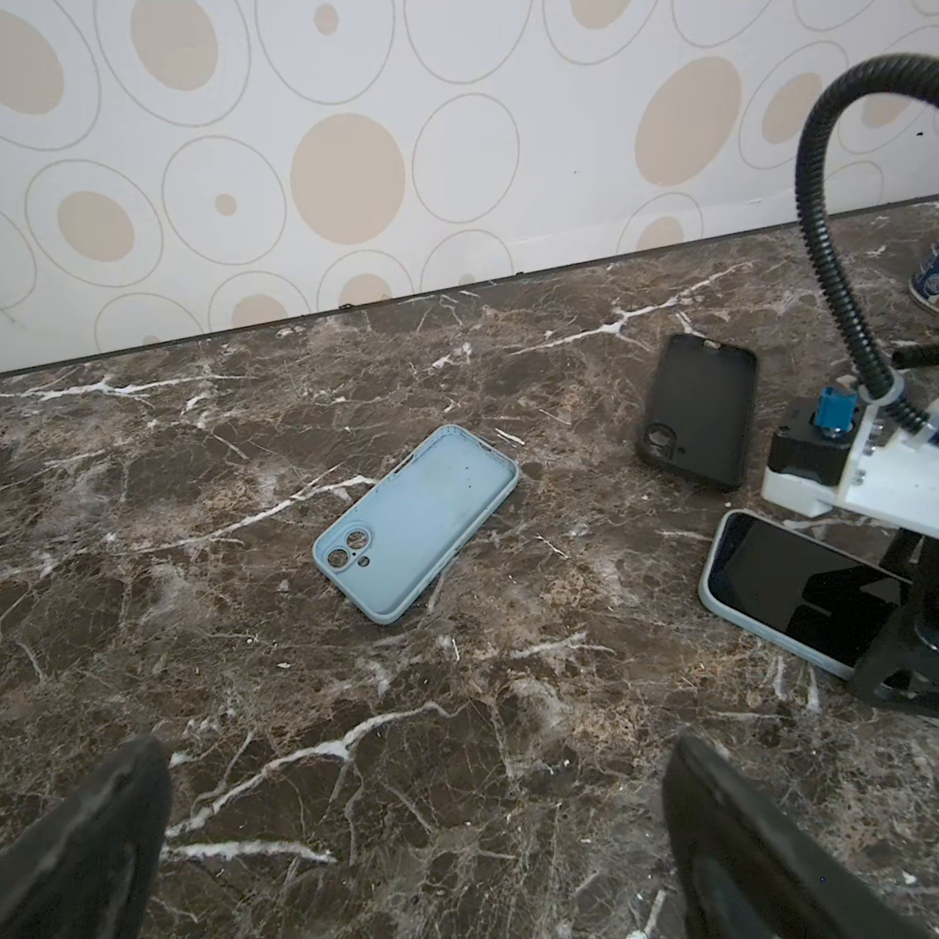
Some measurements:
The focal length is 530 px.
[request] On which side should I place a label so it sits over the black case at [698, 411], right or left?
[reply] right
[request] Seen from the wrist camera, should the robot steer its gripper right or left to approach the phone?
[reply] right
